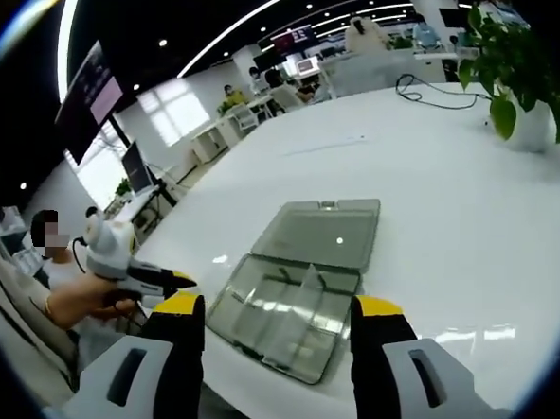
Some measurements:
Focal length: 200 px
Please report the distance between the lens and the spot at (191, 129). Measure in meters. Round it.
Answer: 4.73 m
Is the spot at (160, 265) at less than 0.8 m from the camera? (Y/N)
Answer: Y
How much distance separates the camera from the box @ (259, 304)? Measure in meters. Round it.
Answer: 0.25 m
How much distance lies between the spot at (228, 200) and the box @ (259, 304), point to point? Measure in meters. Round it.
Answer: 0.35 m
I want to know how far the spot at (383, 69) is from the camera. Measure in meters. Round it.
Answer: 0.74 m
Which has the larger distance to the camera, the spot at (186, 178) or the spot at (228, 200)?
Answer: the spot at (186, 178)
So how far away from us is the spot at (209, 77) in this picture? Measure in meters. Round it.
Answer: 4.91 m
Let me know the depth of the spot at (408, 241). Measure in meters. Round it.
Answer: 0.22 m
